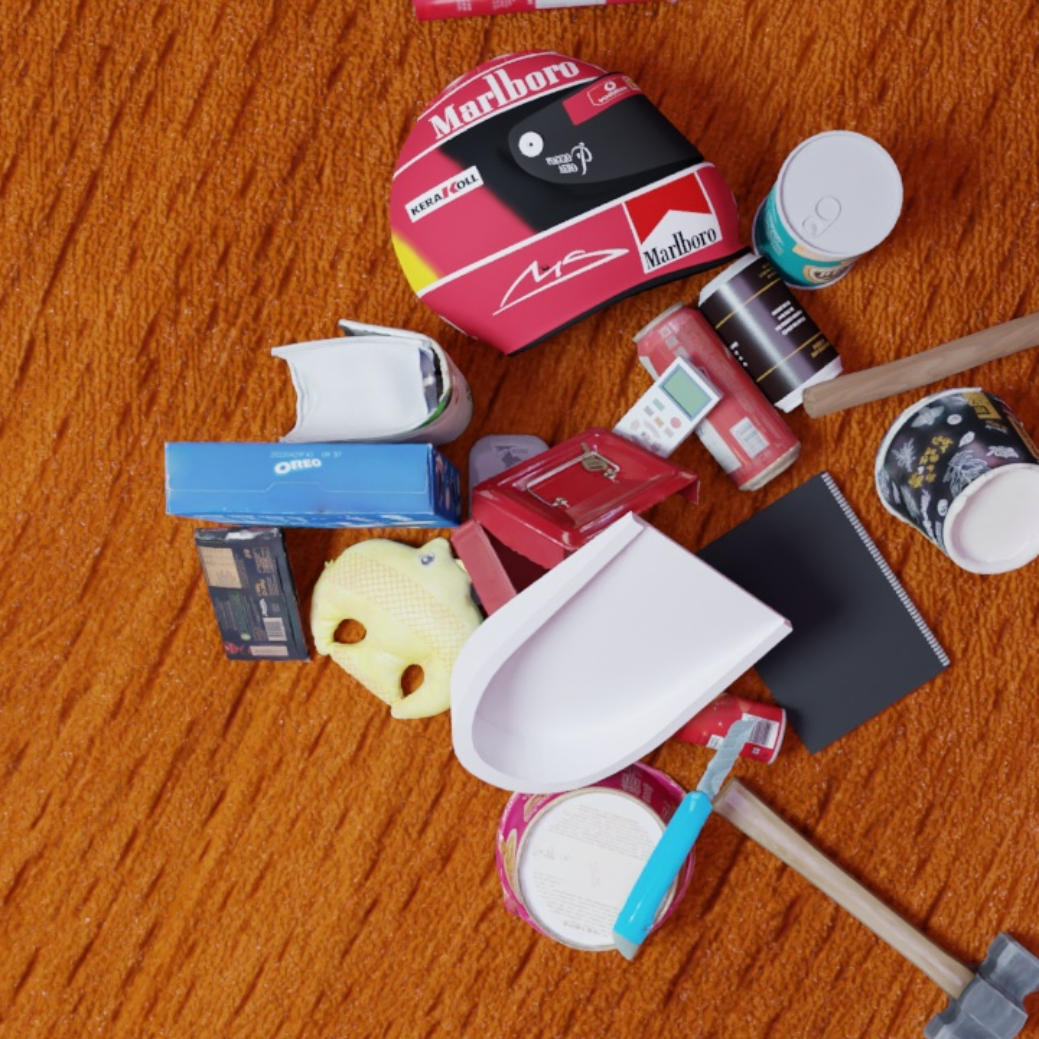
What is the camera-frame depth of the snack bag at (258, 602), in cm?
112.6
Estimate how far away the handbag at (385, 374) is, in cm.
108.4
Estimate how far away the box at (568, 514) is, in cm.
110.5
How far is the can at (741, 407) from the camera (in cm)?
115.0
